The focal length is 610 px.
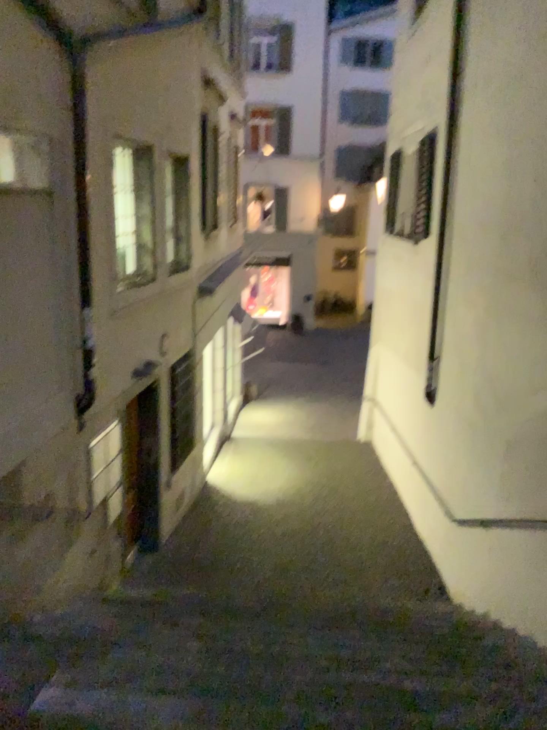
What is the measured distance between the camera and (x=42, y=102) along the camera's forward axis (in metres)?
3.88

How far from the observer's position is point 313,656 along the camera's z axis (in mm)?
3055

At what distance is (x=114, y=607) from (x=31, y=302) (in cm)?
220

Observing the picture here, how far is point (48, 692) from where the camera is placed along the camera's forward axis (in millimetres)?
2238

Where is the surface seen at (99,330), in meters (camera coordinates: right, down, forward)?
(-1.36, -0.21, 4.77)

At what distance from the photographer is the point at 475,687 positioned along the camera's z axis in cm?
267

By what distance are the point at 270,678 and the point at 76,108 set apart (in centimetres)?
380

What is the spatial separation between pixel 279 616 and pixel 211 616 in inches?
18.9

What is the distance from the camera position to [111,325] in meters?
4.95

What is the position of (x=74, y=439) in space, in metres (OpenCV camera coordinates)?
(-1.52, 0.63, 4.64)

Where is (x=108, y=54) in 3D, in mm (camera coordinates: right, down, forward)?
(-1209, -2228, 4469)

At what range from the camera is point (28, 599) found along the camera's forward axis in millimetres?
4059

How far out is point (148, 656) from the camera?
9.57 feet

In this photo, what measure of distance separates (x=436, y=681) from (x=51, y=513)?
287 centimetres

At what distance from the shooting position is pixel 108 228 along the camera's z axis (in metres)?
4.68

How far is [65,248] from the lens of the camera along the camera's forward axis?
4.39m
